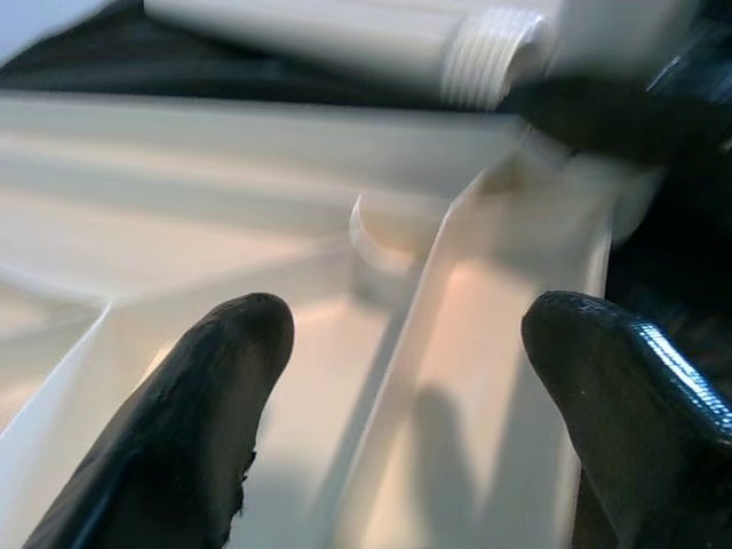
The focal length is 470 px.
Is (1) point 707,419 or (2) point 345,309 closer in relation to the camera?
(1) point 707,419

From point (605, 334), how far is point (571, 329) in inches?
0.43

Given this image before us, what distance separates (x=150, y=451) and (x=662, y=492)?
0.221ft

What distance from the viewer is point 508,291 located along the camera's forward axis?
15.8 centimetres

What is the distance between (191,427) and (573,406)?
0.066 meters

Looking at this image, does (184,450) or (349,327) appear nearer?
(184,450)

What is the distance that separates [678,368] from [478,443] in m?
0.074

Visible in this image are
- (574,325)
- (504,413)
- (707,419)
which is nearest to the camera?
(707,419)

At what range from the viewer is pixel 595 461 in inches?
3.08

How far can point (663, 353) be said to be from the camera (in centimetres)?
6.6

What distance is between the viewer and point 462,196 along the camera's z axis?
160 mm

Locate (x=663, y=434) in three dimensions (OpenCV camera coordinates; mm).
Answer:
(40, 22, 62)

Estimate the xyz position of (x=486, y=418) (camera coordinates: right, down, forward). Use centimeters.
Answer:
(3.3, 4.1, 13.2)

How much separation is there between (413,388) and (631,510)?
7.7cm

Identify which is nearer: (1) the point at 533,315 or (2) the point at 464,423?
(1) the point at 533,315

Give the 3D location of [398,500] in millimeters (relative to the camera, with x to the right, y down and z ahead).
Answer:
(7, 60, 123)

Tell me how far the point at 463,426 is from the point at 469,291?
48mm

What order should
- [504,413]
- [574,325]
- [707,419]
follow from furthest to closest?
1. [504,413]
2. [574,325]
3. [707,419]

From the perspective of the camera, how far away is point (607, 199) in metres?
0.160

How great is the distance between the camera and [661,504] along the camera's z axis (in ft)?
0.207

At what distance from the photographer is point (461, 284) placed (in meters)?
0.162

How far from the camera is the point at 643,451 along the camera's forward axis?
0.219 feet

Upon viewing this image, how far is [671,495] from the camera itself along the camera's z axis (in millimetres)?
61
